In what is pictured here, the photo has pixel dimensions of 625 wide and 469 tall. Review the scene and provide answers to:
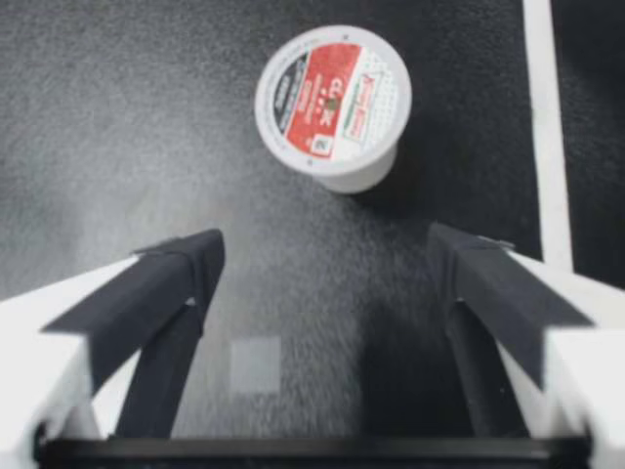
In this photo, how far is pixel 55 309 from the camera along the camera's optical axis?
7.7 centimetres

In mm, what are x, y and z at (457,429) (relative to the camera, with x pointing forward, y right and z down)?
(204, 49, 61)

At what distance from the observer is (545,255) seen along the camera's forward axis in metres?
0.21

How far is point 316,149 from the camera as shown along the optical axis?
0.650 feet

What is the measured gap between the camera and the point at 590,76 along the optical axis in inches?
8.73

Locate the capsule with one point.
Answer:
(332, 103)

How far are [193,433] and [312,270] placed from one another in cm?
7.2

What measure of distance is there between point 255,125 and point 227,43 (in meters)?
0.04

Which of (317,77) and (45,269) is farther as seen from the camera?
(45,269)

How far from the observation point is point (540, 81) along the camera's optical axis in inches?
8.84

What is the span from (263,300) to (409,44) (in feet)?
0.37

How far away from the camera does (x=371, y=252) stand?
0.22 metres

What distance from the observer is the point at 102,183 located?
0.25 metres

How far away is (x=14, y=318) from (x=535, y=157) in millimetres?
189

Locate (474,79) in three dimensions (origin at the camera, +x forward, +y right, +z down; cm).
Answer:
(22.9, 6.1, -6.0)

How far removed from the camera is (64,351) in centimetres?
6.6

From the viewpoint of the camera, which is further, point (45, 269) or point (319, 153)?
point (45, 269)

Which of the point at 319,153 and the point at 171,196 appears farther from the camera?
the point at 171,196

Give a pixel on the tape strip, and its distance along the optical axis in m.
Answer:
(547, 137), 0.220 m
